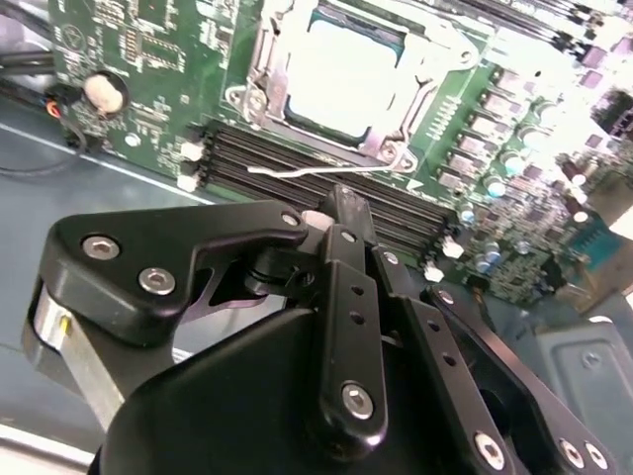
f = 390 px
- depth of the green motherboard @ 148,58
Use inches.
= 7.6
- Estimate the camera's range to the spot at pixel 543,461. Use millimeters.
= 80
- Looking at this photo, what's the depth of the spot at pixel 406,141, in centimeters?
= 19.3
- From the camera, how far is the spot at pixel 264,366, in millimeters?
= 72
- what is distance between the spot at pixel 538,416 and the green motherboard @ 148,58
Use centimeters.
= 21.4
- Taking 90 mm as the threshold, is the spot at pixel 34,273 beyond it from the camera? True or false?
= true
